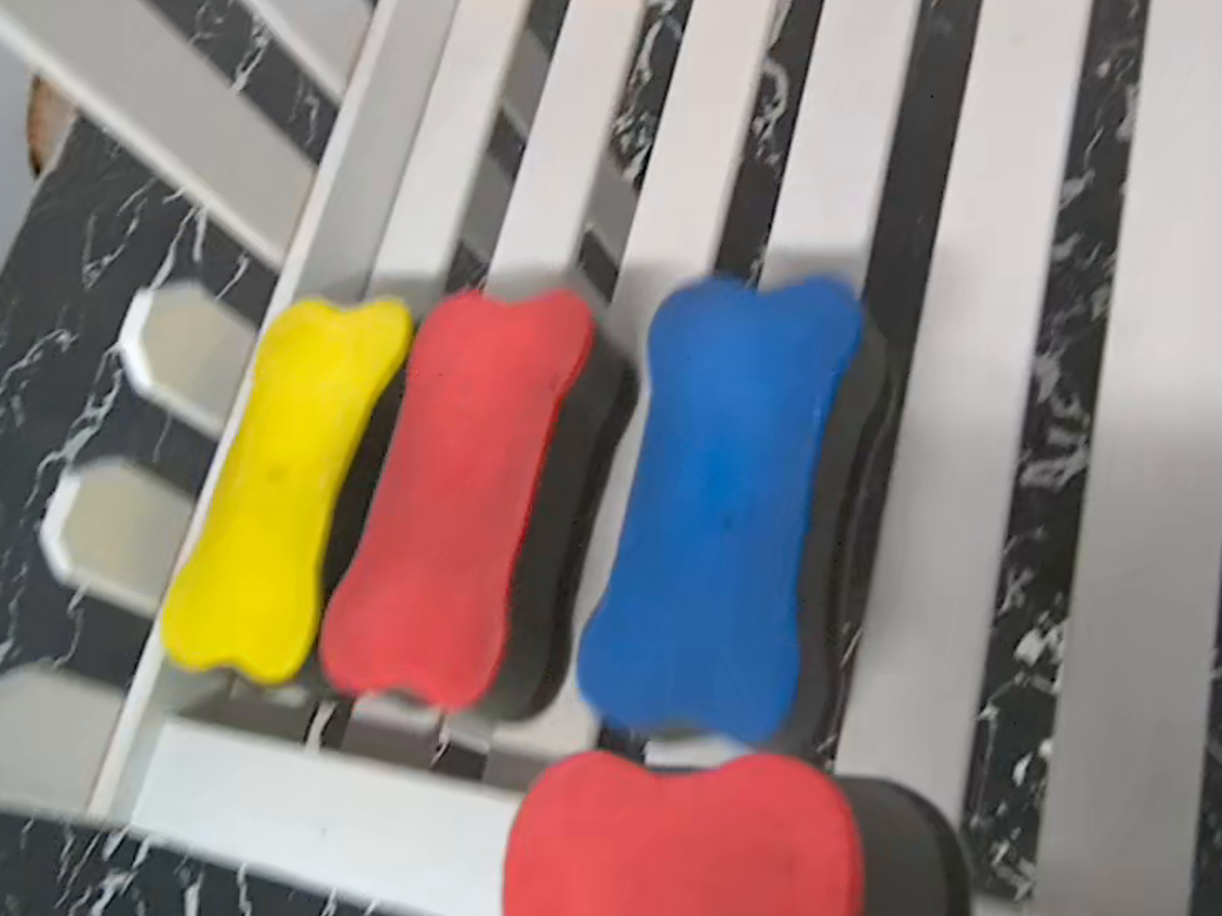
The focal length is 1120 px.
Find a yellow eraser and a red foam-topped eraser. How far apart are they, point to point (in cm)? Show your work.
Yellow eraser: at (245, 600), depth ≈ 20.3 cm
Red foam-topped eraser: at (423, 635), depth ≈ 18.5 cm
Difference across the image ≈ 3.8 cm
Depth difference = 20.3 - 18.5 = 1.8 cm
Straight-line distance = √(difference across the image² + depth difference²) = √(3.8² + 1.8²) = 4.2 cm
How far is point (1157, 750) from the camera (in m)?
0.153
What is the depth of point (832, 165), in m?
0.209
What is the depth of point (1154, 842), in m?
0.149
